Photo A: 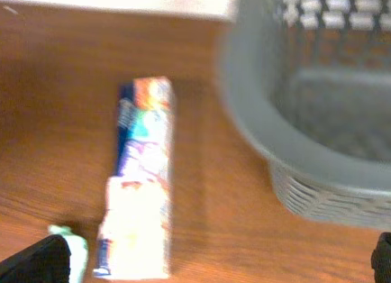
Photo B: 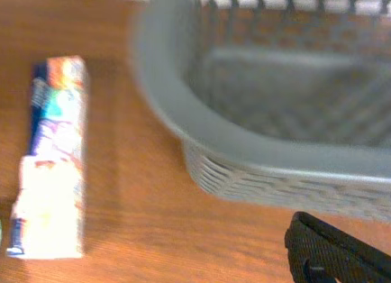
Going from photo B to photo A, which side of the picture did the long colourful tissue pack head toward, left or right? right
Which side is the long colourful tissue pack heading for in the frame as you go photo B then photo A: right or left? right
